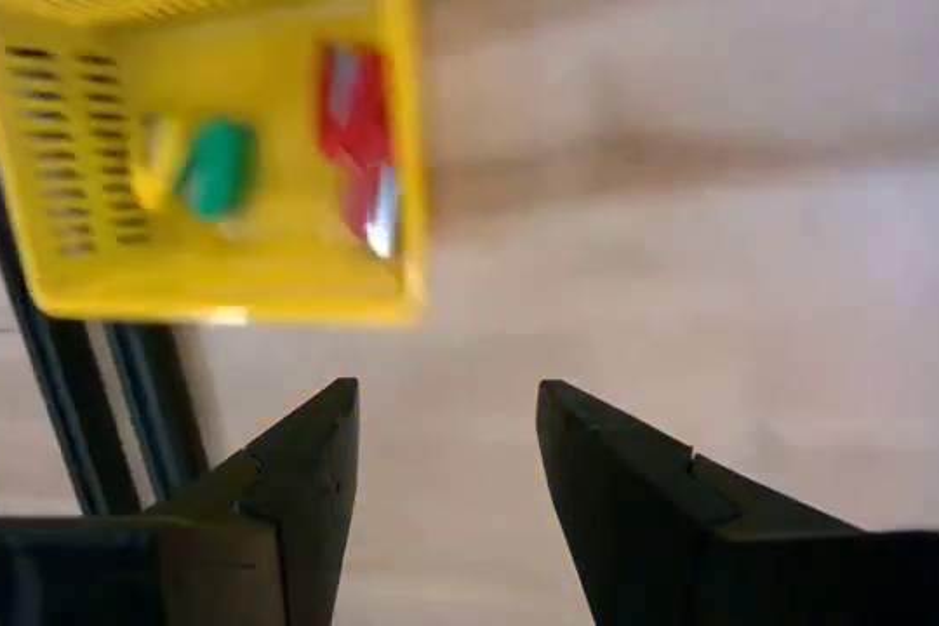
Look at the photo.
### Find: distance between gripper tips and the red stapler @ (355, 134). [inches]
About 4.4 in straight-line.

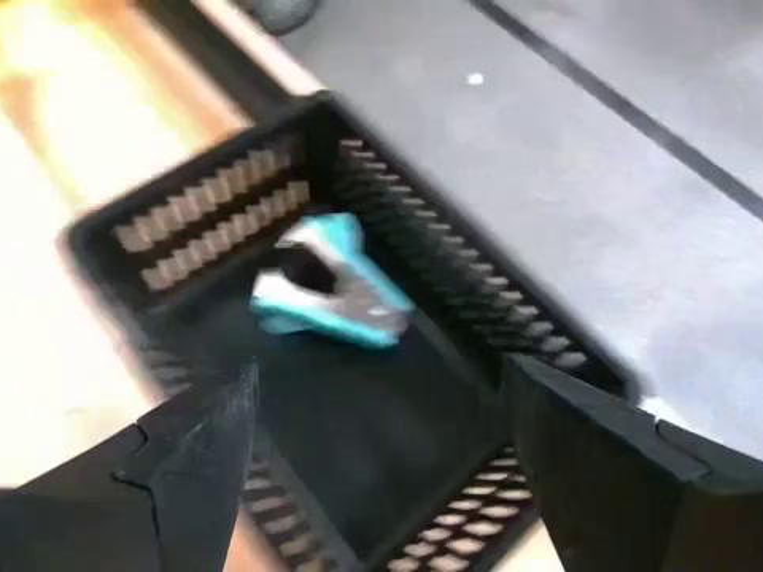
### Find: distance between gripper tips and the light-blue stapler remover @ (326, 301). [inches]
About 3.4 in straight-line.

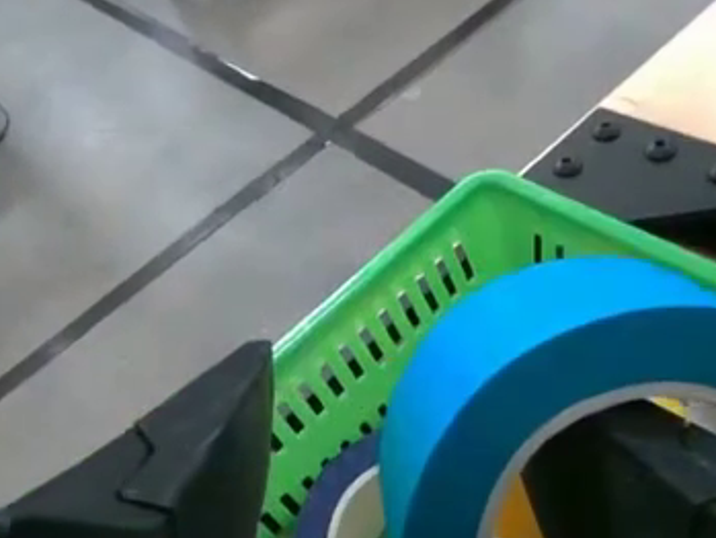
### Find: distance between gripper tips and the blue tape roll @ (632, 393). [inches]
About 1.6 in straight-line.

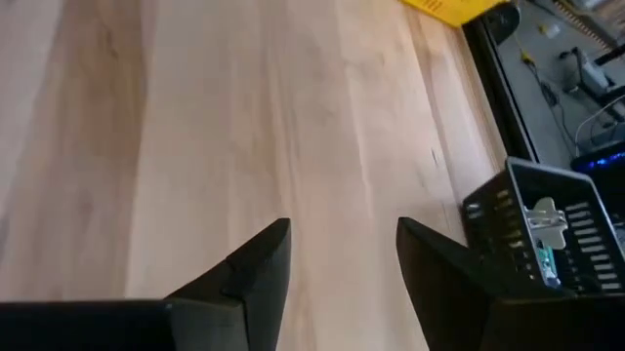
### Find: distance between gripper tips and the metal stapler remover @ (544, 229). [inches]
About 7.4 in straight-line.

